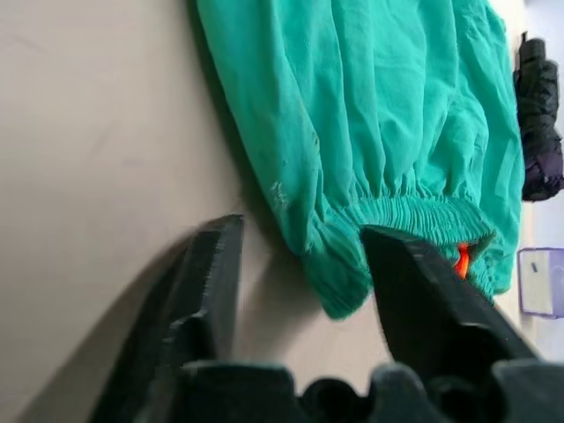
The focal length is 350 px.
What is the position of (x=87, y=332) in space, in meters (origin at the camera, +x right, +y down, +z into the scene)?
(-0.041, 0.026, 0.074)

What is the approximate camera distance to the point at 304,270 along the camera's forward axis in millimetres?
109

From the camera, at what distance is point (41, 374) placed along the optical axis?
2.68 inches

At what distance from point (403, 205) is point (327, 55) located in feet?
0.213

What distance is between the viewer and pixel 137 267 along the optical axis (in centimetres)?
8.2

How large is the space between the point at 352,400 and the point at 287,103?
0.233 feet

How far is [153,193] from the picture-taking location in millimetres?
86

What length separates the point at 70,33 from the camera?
0.075m

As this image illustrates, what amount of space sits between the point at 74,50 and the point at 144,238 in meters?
0.045

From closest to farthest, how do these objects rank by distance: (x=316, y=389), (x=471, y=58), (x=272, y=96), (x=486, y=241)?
(x=316, y=389)
(x=272, y=96)
(x=486, y=241)
(x=471, y=58)

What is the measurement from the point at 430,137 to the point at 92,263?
0.522 ft

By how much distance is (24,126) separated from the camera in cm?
6.8

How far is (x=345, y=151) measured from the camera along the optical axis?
0.116 metres

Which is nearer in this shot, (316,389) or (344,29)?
(316,389)

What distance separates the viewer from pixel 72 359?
2.84 inches

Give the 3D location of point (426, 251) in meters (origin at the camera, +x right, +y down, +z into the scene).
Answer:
(0.033, 0.009, 0.076)

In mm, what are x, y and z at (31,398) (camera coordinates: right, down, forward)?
(-48, 37, 67)

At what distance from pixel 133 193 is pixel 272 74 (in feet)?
0.153

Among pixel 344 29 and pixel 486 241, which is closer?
pixel 344 29

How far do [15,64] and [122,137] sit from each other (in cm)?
2.4

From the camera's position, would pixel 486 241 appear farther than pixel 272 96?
Yes

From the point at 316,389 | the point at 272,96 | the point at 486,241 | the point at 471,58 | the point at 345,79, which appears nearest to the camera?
the point at 316,389

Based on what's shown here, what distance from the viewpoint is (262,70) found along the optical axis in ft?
0.297
